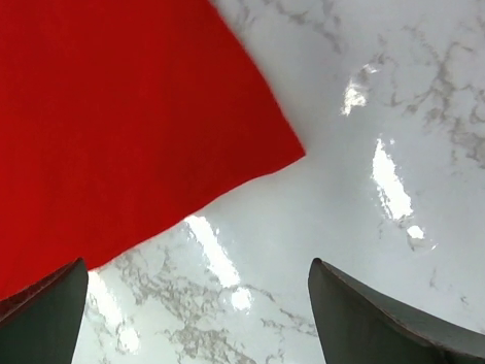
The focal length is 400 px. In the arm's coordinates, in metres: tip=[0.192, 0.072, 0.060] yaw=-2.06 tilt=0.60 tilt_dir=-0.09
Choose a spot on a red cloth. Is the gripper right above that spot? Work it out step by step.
Red cloth: at (65, 110)
Spot straight below the gripper: (224, 226)
Offset right in the picture ≈ -0.078 m
Offset up in the picture ≈ 0.055 m
Picture right, in the arm's axes = (cos(yaw), sin(yaw)) = (cos(-2.06), sin(-2.06)) = (-0.470, -0.883)
Picture up, in the arm's axes = (-sin(yaw), cos(yaw)) = (0.883, -0.470)
Move = offset right * picture right + offset up * picture up = -0.078 * (-0.470, -0.883) + 0.055 * (0.883, -0.470) = (0.085, 0.043) m
Goal = tip + move = (0.192, 0.072) + (0.085, 0.043) = (0.277, 0.115) m
Length of the move = sqrt(0.085^2 + 0.043^2) = 0.095 m
Lined up (within 0.02 m)? 0.095 >= 0.02, so no
